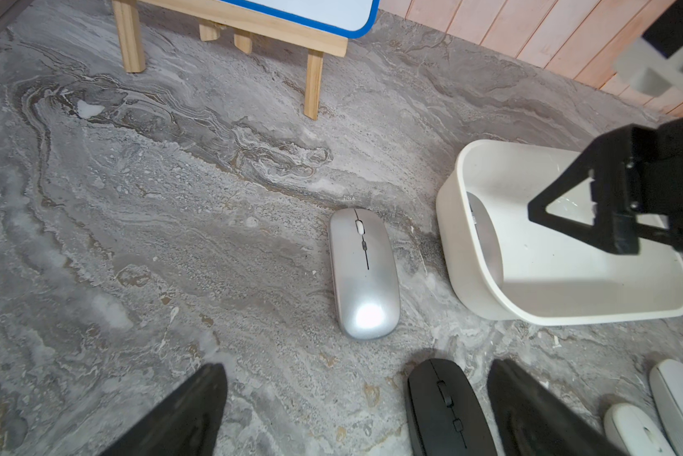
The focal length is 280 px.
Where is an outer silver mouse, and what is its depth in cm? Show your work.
Location: (363, 261)
Edge pixels: (332, 277), (396, 269)
Size in the image = √((396 − 332)² + (277 − 269)²) = 64 px
Real size ≈ 5.4 cm
Depth = focal length × real size ÷ size in the image = 280 × 5.4 ÷ 64 = 23.6 cm
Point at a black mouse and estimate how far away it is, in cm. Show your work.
Location: (448, 429)
Edge pixels: (407, 413), (480, 405)
Size in the image = √((480 − 407)² + (413 − 405)²) = 73 px
Real size ≈ 5.4 cm
Depth = focal length × real size ÷ size in the image = 280 × 5.4 ÷ 73 = 20.7 cm
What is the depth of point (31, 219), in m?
0.208
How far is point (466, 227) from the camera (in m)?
0.231
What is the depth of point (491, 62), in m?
0.458
